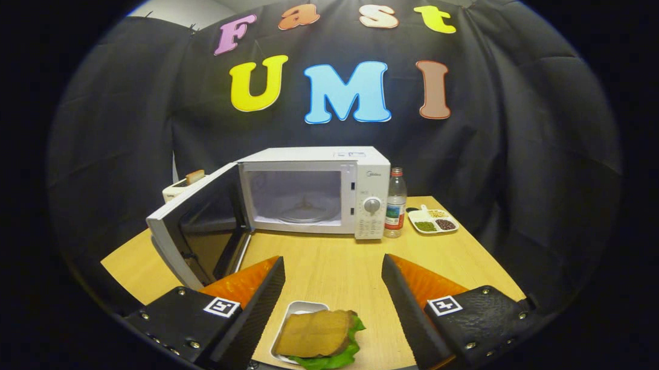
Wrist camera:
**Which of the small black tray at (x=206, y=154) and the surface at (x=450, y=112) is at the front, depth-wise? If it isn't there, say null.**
null

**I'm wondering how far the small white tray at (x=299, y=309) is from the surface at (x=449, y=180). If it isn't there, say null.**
80.7 centimeters.

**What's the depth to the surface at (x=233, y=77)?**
76.5 centimeters.

